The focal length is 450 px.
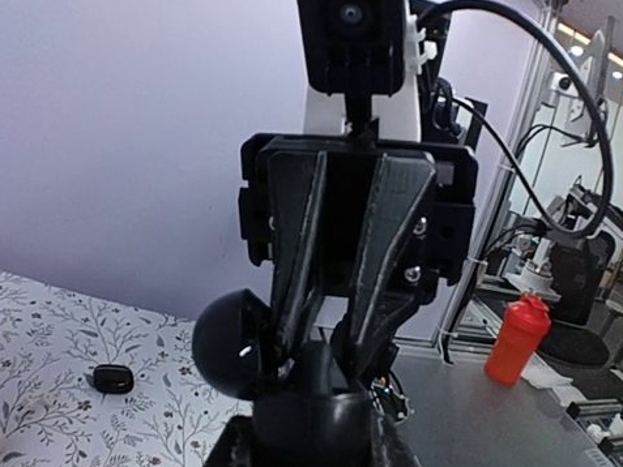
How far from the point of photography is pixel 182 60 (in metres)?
0.638

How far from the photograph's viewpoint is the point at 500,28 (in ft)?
2.221

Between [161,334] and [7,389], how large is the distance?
0.872ft

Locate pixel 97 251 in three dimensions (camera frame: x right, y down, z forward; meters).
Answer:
(-0.373, 0.034, 0.717)

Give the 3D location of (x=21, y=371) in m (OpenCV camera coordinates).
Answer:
(-0.368, 0.181, 0.469)

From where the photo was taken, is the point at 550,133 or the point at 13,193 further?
the point at 550,133

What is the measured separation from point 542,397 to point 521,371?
0.070m

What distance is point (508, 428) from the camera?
0.633m

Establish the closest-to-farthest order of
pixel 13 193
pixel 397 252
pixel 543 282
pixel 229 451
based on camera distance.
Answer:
pixel 229 451, pixel 397 252, pixel 13 193, pixel 543 282

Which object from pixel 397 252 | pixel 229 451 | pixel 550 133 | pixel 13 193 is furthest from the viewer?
pixel 550 133

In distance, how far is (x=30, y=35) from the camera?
58.7 cm

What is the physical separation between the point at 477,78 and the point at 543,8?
19.9cm

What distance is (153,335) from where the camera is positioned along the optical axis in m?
0.648

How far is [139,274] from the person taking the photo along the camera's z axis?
73.9cm

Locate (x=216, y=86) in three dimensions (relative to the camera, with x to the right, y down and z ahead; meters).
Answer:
(-0.149, -0.228, 0.658)

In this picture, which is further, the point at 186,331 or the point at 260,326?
the point at 186,331

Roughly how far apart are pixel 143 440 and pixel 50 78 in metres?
0.570

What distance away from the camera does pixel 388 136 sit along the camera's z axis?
0.602 feet

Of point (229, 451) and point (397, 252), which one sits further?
point (397, 252)

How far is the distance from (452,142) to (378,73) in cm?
17.5

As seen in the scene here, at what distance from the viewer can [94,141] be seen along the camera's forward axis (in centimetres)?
65.9

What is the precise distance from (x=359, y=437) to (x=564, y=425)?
2.629 feet

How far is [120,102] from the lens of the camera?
25.42 inches
